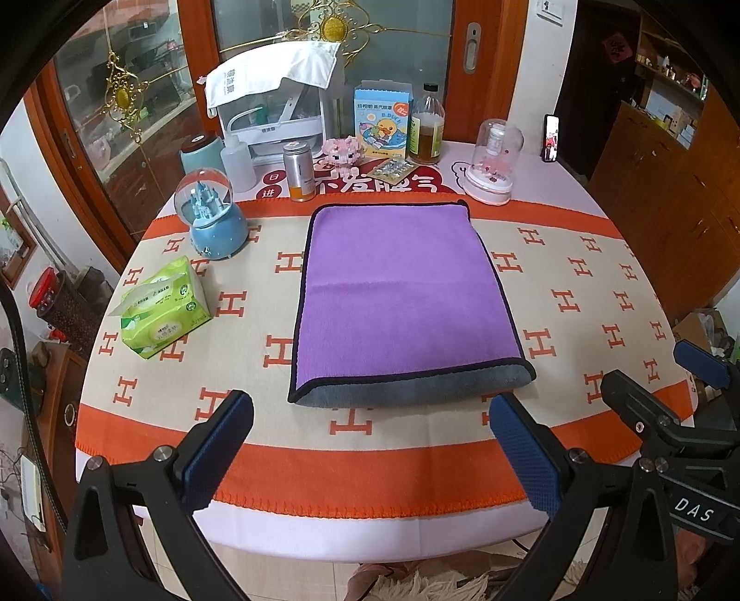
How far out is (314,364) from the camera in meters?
0.33

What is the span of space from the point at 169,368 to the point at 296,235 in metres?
0.29

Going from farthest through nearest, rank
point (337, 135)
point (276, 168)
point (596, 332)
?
point (337, 135)
point (276, 168)
point (596, 332)

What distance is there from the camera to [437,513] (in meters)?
0.24

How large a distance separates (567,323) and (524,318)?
0.274 feet

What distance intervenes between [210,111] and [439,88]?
1.949 feet

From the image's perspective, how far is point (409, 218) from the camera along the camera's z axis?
0.47 meters

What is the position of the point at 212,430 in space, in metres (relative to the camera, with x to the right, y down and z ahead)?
(-0.052, 0.039, 0.079)

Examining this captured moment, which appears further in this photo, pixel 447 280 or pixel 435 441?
pixel 447 280

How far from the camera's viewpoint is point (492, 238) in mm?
456

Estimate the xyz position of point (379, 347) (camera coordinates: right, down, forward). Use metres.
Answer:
(0.013, 0.042, 0.342)

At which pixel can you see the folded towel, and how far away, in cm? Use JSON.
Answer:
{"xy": [398, 296], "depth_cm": 38.2}

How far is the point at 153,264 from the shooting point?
0.43 m

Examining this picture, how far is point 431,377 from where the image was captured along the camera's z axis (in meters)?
0.31

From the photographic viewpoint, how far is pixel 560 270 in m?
0.42

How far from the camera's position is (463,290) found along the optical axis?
389mm

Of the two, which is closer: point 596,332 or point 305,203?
point 596,332

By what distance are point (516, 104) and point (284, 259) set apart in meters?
0.77

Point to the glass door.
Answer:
(401,58)
